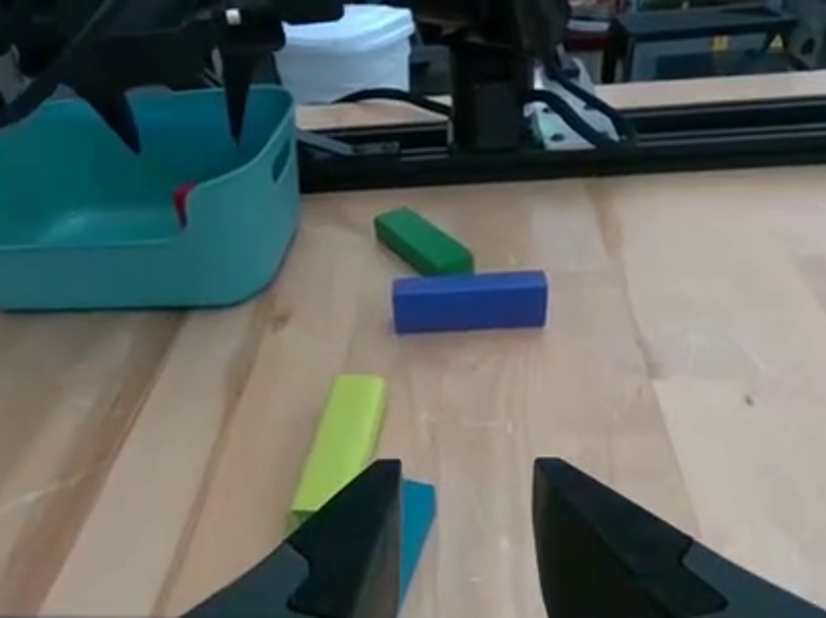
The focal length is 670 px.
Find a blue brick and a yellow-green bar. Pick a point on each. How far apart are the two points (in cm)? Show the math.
Blue brick: pixel (488, 298), depth ≈ 32.5 cm
Yellow-green bar: pixel (339, 459), depth ≈ 25.9 cm
Difference in the image plane ≈ 9.6 cm
Depth difference = 32.5 - 25.9 = 6.6 cm
Straight-line distance = √(difference in the image plane² + depth difference²) = √(9.6² + 6.6²) = 11.6 cm
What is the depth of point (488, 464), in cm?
26.7
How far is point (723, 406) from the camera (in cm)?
27.9
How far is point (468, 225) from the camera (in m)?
0.42
